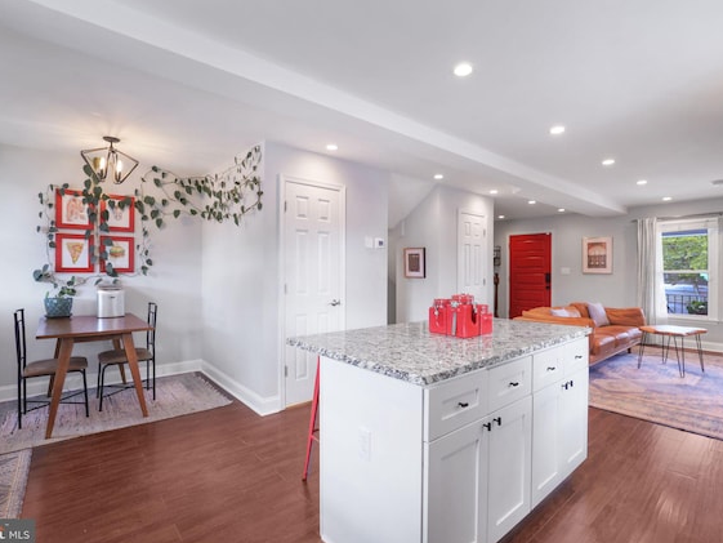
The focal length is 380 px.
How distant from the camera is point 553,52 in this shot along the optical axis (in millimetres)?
2056

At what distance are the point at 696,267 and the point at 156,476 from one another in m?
7.87

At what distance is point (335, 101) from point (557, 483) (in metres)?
2.62

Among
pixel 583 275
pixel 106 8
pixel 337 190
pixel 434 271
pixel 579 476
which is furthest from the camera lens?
pixel 583 275

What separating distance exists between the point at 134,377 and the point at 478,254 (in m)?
4.69

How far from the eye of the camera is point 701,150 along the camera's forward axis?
3.70 m

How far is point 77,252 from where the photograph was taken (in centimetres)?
391

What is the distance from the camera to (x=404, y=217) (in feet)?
18.6

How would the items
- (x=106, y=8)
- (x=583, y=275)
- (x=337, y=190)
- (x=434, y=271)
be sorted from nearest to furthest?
(x=106, y=8)
(x=337, y=190)
(x=434, y=271)
(x=583, y=275)

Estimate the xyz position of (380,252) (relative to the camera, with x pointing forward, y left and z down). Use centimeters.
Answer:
(425, -21, -21)

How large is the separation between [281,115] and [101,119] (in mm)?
1410

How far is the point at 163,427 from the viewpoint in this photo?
3.04m

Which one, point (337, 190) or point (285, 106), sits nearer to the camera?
point (285, 106)

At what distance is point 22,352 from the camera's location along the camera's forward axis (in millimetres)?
3270

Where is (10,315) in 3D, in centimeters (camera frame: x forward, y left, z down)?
(360, 334, 42)

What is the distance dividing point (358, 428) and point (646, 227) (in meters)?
7.09

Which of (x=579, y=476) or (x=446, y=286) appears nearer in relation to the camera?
(x=579, y=476)

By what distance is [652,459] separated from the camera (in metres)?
2.62

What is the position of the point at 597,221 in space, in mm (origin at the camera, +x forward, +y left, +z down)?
(7231, -4440, -946)

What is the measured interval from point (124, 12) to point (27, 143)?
2765mm

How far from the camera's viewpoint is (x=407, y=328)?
2.39 metres

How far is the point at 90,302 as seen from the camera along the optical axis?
3.97m
